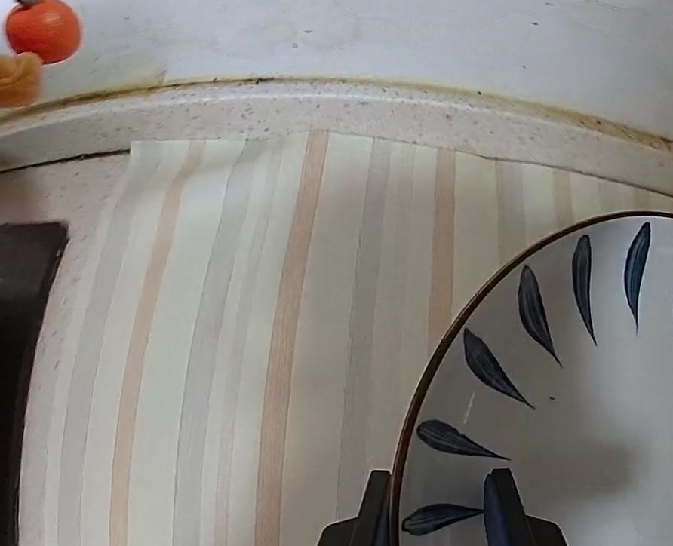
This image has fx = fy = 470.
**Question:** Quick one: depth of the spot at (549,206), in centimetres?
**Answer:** 27.5 centimetres

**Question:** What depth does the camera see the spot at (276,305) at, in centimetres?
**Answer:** 25.2 centimetres

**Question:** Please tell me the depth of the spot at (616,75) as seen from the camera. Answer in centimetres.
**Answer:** 22.7 centimetres

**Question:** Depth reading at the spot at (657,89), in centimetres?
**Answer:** 22.5 centimetres

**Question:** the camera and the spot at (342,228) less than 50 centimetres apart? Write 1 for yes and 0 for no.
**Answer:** 1

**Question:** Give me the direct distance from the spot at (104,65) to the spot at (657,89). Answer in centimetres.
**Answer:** 35.0 centimetres

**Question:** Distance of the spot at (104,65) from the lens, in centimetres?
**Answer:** 25.8 centimetres

